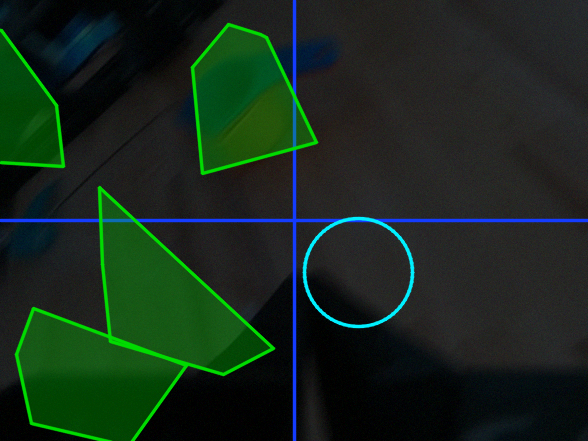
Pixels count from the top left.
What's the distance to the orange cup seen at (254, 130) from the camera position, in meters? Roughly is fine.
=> 0.33
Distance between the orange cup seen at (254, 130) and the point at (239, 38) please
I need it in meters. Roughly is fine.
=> 0.19
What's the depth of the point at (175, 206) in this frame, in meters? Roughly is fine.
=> 0.40
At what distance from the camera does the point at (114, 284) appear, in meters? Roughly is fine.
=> 0.40
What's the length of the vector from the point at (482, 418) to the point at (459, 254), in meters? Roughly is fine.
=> 0.23
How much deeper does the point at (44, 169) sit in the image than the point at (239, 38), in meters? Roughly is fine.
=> 0.14
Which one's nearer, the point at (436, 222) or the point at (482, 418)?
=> point at (482, 418)
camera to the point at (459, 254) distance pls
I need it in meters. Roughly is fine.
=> 0.25
